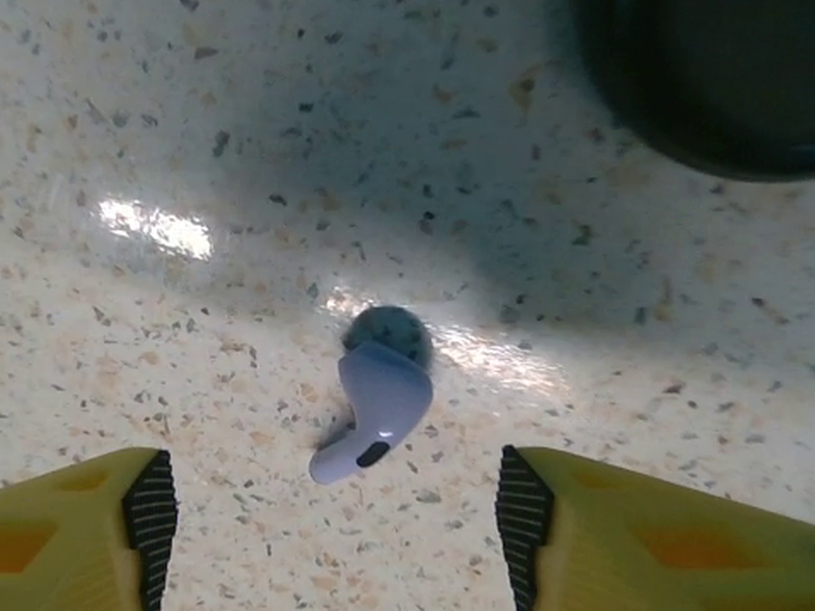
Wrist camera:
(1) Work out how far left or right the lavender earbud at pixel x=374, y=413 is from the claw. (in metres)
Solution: right: 0.007
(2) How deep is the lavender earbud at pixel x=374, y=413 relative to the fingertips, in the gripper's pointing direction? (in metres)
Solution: 0.016
